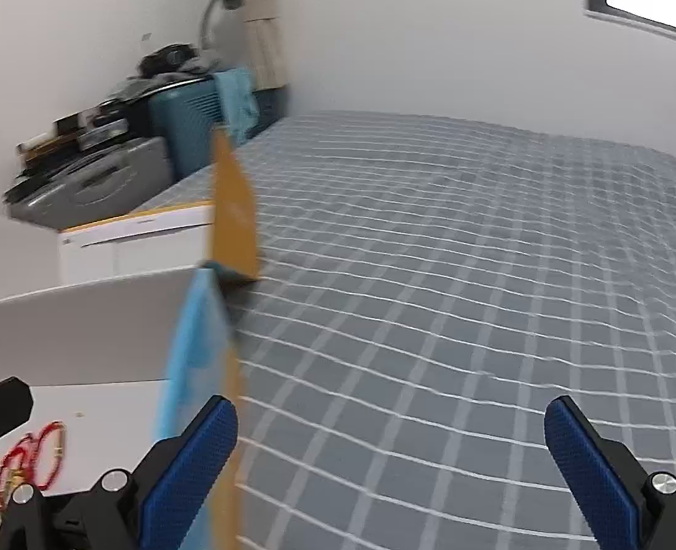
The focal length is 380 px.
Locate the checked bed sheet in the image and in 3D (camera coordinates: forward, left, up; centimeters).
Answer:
(478, 326), at (38.3, -14.8, -5.4)

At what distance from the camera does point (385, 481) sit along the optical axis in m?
0.243

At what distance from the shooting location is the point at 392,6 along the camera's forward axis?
37.60 inches

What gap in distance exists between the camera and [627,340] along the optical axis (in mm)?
328

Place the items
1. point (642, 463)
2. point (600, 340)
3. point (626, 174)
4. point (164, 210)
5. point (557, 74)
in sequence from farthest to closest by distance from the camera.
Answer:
point (557, 74), point (626, 174), point (164, 210), point (600, 340), point (642, 463)

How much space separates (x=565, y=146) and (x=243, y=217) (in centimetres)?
85.1

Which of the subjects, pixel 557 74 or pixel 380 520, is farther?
pixel 557 74

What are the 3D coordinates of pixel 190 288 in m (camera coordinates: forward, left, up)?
(0.290, 0.118, -0.009)

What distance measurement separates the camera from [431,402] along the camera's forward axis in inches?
11.91

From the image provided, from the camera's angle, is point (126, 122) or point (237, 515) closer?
point (237, 515)

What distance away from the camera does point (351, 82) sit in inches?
45.25

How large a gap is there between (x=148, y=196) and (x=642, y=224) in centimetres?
116.1

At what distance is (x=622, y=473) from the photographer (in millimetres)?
58

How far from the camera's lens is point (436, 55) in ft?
3.211

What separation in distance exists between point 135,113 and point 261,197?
54.0 centimetres

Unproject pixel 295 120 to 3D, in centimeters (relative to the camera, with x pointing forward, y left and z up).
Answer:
(120.0, 15.4, 51.0)

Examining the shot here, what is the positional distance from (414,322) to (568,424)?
315 millimetres

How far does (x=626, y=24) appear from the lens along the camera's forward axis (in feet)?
2.123
